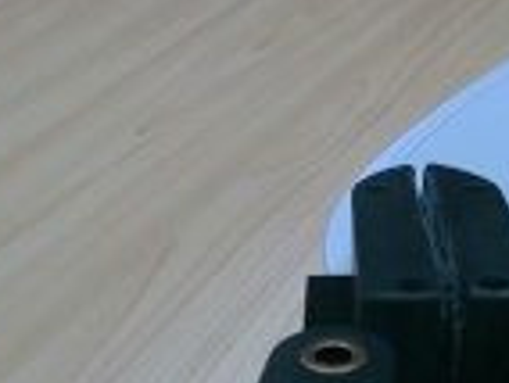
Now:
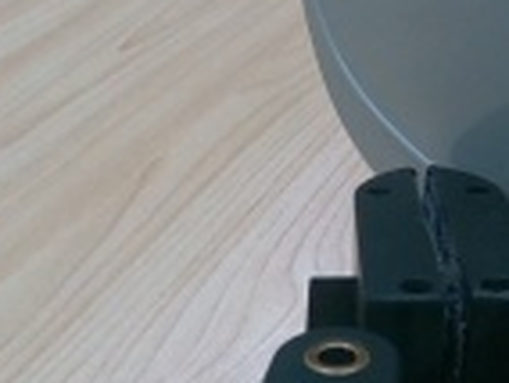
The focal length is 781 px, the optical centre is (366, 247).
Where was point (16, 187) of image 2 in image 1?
[40, 269]
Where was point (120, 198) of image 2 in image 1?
[138, 280]
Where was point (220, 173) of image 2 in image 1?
[232, 255]
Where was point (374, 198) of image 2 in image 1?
on the gripper
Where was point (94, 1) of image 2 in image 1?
[112, 85]
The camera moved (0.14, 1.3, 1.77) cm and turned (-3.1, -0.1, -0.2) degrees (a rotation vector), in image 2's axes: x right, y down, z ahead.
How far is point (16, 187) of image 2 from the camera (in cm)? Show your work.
Same point in image 1: (40, 269)
Lens distortion: small
Without the rotation = (40, 269) rotated by (3.1, 0.1, 0.2) degrees = (42, 226)
Disparity in y = 226 - 187 = 39 px
Pixels from centre = 226 - 247 = -21 px
Depth = (focal length * move down - pixels from centre * move ahead) / disparity = (781 * 1.3 - (-21) * 1.77) / 39 = (1015.3 - (-37.17)) / 39 = 1052.47 / 39 = 27.0 cm
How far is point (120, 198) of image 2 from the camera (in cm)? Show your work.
Same point in image 1: (138, 280)
Lens distortion: small
Without the rotation = (138, 280) rotated by (3.1, 0.1, 0.2) degrees = (140, 237)
Disparity in y = 237 - 198 = 39 px
Pixels from centre = 237 - 247 = -10 px
Depth = (focal length * move down - pixels from centre * move ahead) / disparity = (781 * 1.3 - (-10) * 1.77) / 39 = (1015.3 - (-17.7)) / 39 = 1033 / 39 = 26.5 cm
